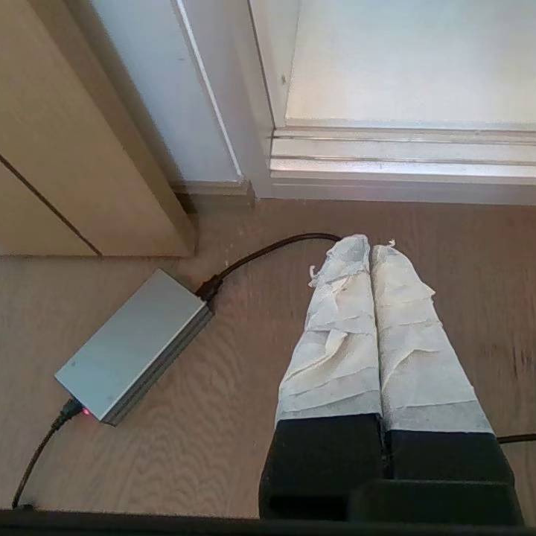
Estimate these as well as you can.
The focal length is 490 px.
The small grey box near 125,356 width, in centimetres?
11.0 centimetres

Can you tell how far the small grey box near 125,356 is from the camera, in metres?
0.684 metres

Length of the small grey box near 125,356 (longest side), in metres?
0.207 metres

